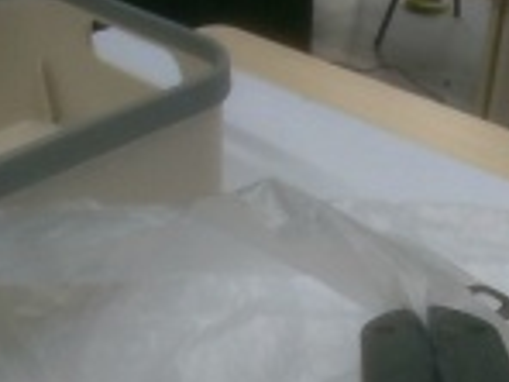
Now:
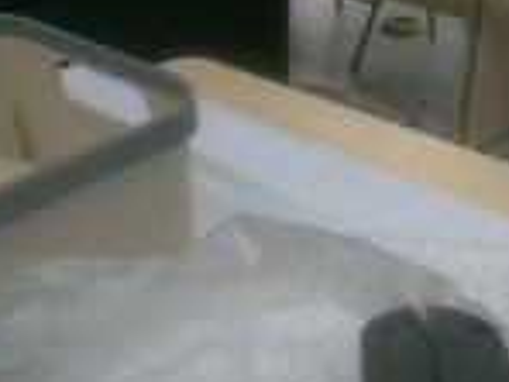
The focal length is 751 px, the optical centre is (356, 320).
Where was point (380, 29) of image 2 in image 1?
[404, 6]
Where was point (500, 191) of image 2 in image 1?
out of view
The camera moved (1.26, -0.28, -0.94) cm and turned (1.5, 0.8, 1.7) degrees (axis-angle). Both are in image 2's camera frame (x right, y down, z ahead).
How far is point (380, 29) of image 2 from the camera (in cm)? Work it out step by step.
Same point in image 1: (404, 6)
Lens distortion: small
With the camera's turn undone = (404, 6) rotated by (-1.5, -0.8, -1.7) degrees = (384, 28)
Parallax in x = 384 - 380 = 4 px, too small to triangulate
Estimated depth ≈ 267.9 cm
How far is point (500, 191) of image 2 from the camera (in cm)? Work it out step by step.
Same point in image 1: out of view, so can't triangulate
Estimated depth ≈ 49.8 cm
